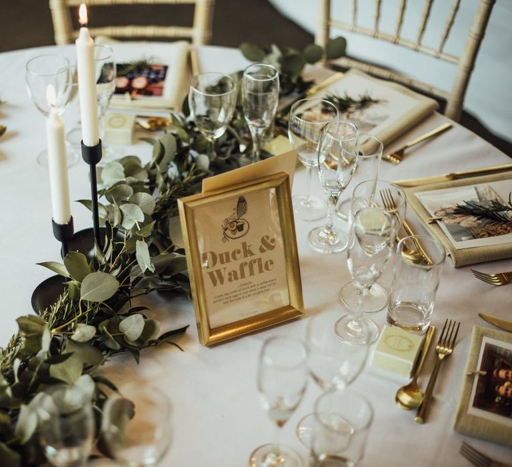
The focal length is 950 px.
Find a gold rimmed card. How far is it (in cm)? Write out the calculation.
Location: (242, 257)
Edges: (238, 336), (245, 181)
Apparent span = sqrt((245 - 238)**2 + (336 - 181)**2) = 155 px
Real span ~ 20.2 cm
Distance from the camera = focal length * real span / apparent span = 950 * 20.2 / 155 = 123.8 cm
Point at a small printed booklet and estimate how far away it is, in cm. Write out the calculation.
Location: (379, 104)
Edges: (323, 88), (424, 117)
Apparent span = sqrt((424 - 323)**2 + (117 - 88)**2) = 105 px
Real span ~ 18.9 cm
Distance from the camera = focal length * real span / apparent span = 950 * 18.9 / 105 = 171.0 cm
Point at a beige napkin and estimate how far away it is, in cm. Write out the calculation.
Location: (464, 401)
Edges: (480, 326), (481, 438)
Apparent span = sqrt((481 - 480)**2 + (438 - 326)**2) = 112 px
Real span ~ 13.3 cm
Distance from the camera = focal length * real span / apparent span = 950 * 13.3 / 112 = 112.8 cm
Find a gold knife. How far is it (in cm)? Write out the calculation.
Location: (454, 175)
Edges: (393, 182), (511, 166)
Apparent span = sqrt((511 - 393)**2 + (182 - 166)**2) = 119 px
Real span ~ 19.4 cm
Distance from the camera = focal length * real span / apparent span = 950 * 19.4 / 119 = 154.9 cm
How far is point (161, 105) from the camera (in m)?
1.682
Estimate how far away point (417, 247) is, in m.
1.347
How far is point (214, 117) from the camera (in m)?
1.442
